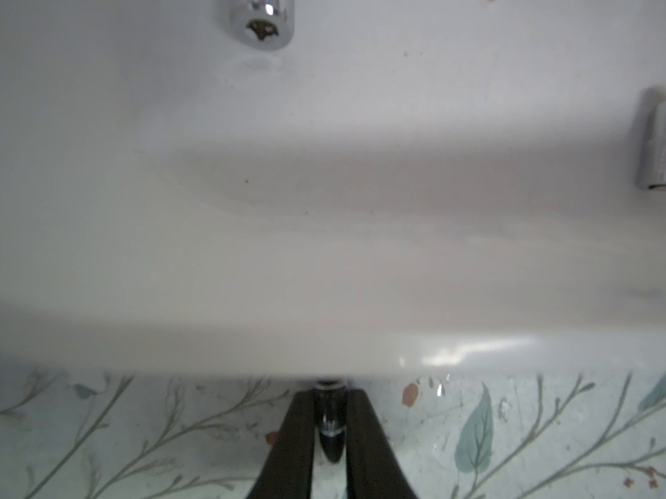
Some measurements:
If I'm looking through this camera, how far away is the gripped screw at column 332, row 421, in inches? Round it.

3 inches.

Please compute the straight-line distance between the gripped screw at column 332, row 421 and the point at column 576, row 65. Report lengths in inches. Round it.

5 inches.

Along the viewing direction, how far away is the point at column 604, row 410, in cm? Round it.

10 centimeters.

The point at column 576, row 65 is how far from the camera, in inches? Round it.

3 inches.

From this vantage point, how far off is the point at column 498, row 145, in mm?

85 millimeters.

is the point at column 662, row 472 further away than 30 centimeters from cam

No.

